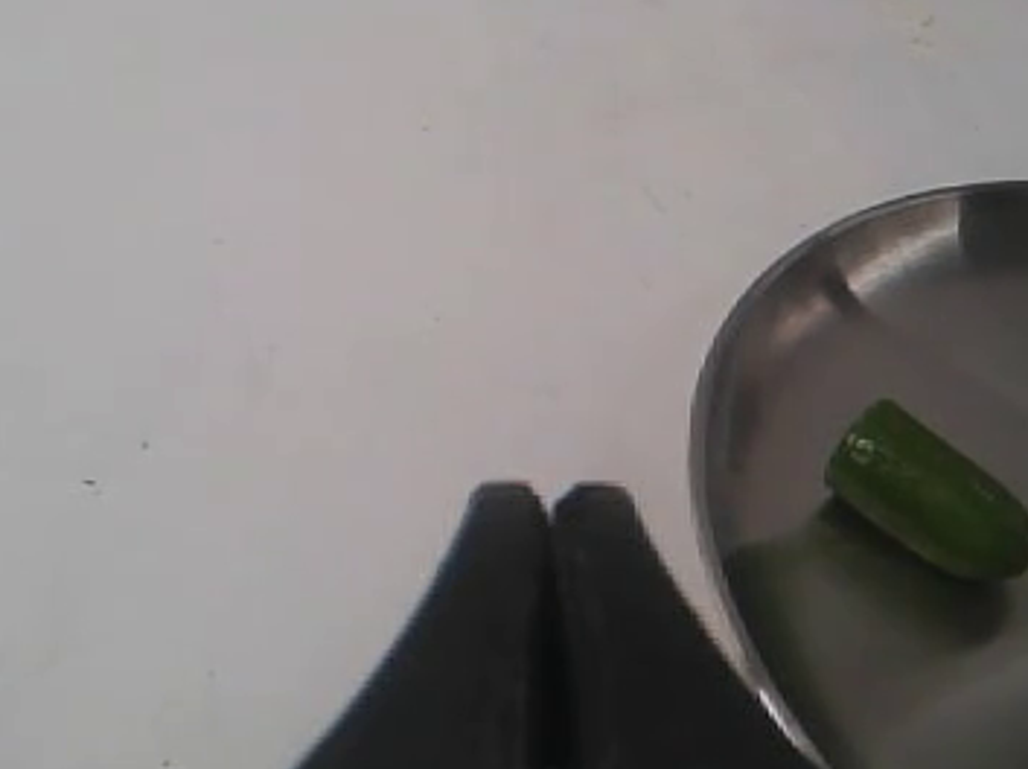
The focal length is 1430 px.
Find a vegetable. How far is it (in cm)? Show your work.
Location: (930, 490)
Opposite edges: (904, 545), (967, 457)
Size in pixels = √((967 − 904)² + (545 − 457)²) = 108 px
Real size ≈ 2.4 cm
Distance from the camera = focal length × real size ÷ size in pixels = 1430 × 2.4 ÷ 108 = 31.8 cm
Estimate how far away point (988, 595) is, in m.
0.315
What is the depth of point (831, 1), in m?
0.550
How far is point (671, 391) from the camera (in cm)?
36.0
